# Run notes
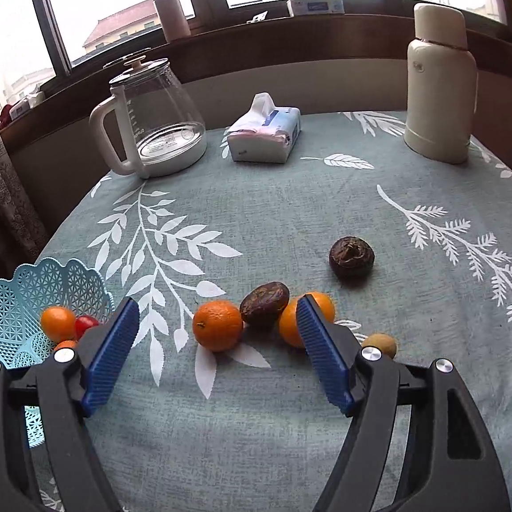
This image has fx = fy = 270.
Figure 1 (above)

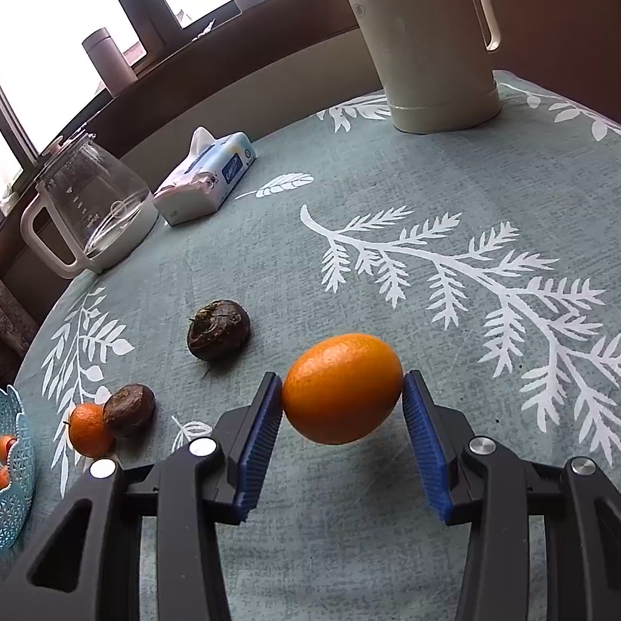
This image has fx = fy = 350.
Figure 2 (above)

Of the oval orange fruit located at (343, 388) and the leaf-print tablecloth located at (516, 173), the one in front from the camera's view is the oval orange fruit.
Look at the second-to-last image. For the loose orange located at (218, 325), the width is 0.04 meters.
